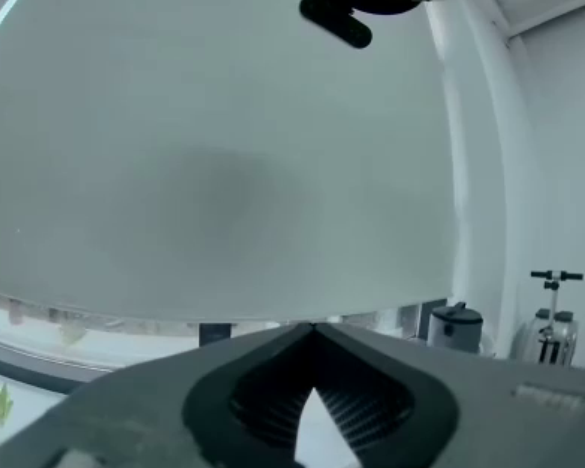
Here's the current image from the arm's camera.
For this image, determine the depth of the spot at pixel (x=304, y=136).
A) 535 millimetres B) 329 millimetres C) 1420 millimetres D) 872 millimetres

A

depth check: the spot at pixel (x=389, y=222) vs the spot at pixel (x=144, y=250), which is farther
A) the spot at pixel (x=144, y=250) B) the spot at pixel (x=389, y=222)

B

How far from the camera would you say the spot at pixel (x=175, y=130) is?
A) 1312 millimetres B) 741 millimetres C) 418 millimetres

C

